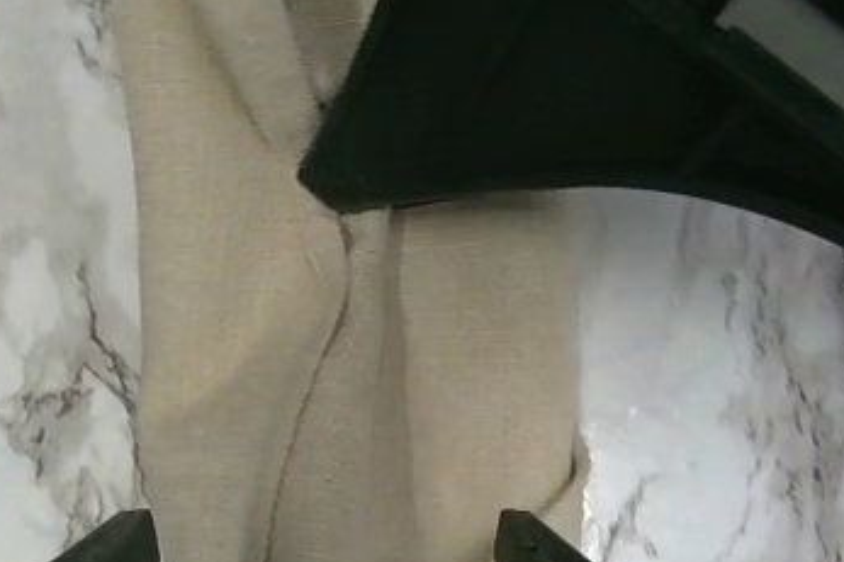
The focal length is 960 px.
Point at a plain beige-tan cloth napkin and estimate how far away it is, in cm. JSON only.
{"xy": [358, 392], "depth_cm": 21.9}
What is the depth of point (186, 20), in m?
0.208
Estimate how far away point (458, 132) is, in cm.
18.3
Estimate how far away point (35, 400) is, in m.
0.240
